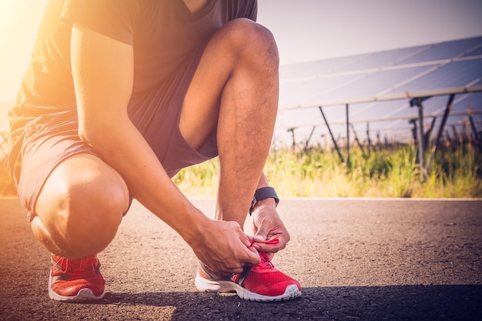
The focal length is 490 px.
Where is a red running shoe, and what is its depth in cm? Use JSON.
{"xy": [251, 282], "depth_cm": 102.4}
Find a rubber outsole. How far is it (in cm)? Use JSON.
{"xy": [242, 291], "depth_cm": 103.2}
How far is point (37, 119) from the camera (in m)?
1.06
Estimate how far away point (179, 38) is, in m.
1.12
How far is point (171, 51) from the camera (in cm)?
113.7
